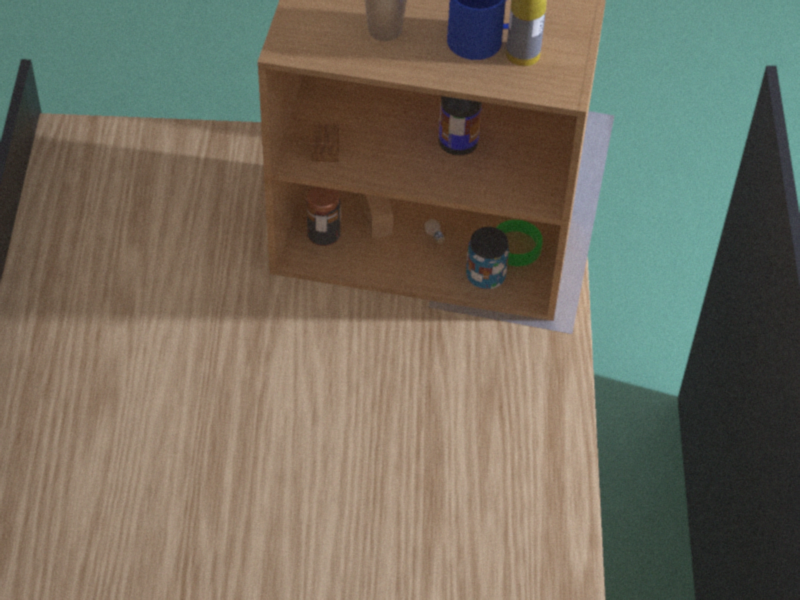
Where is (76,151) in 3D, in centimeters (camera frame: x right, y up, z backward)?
(-63.0, 28.9, -325.6)

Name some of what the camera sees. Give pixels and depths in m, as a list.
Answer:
- bottle (459, 125): 2.840 m

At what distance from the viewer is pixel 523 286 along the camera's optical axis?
10.020ft

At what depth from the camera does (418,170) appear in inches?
113.17

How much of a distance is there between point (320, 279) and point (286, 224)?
125 mm

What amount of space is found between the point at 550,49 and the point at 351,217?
2.021 ft

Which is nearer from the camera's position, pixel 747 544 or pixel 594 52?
pixel 594 52

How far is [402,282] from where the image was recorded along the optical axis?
3.053m

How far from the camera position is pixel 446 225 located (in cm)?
314.2

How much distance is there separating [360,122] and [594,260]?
4.849 ft

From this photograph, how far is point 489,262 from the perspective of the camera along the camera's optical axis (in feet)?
9.785

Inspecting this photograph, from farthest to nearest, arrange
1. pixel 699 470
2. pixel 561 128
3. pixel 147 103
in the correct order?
pixel 147 103, pixel 699 470, pixel 561 128

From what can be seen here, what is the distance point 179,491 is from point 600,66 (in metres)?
2.383

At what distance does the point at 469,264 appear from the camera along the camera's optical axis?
3019mm

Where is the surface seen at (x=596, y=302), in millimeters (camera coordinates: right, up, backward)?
(494, -6, -4205)

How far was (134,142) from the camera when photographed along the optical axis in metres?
3.275

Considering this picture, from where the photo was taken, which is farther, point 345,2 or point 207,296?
point 207,296

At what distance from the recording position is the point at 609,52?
15.673 ft
